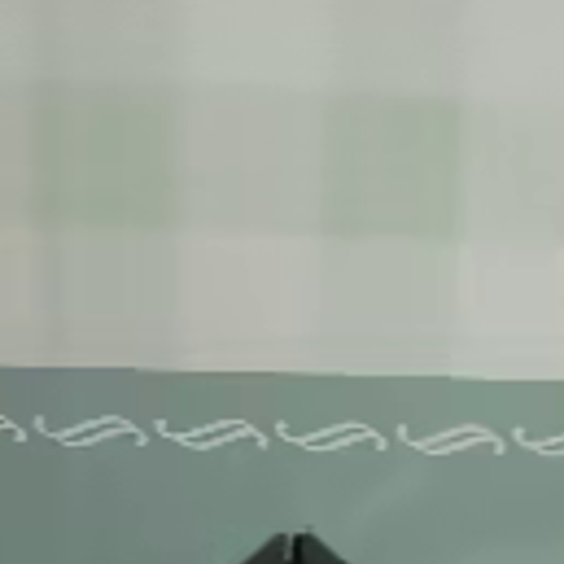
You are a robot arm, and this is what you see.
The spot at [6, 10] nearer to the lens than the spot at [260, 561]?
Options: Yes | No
No
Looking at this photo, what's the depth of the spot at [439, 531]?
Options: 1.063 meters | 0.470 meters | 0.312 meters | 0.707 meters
0.312 meters
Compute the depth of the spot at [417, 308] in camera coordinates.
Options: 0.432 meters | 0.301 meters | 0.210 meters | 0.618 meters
0.301 meters
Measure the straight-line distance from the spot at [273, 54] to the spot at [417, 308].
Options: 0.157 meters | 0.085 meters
0.085 meters
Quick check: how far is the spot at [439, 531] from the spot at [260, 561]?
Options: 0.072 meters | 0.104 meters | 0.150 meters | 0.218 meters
0.150 meters
